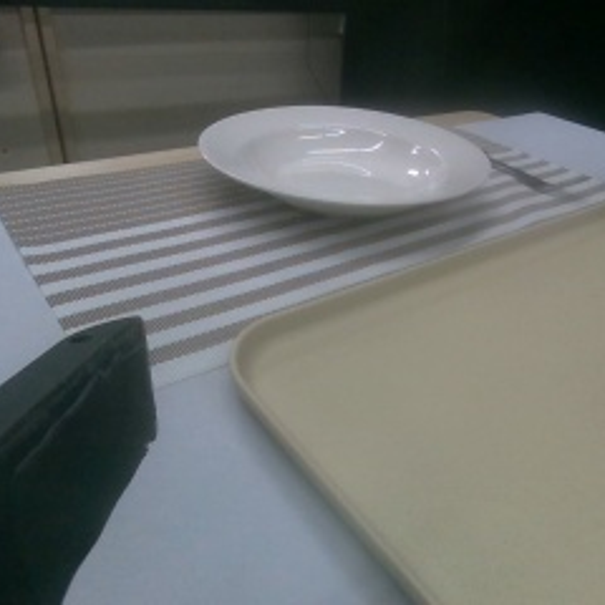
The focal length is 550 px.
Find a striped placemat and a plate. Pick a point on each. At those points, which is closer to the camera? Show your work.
Striped placemat: pixel (162, 245), depth ≈ 32.6 cm
Plate: pixel (354, 162), depth ≈ 46.1 cm
Depths: 32.6 < 46.1
Answer: striped placemat
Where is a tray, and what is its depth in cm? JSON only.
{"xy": [457, 386], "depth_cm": 24.2}
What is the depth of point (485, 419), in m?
0.226
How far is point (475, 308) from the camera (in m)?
0.296
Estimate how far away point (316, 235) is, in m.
0.356
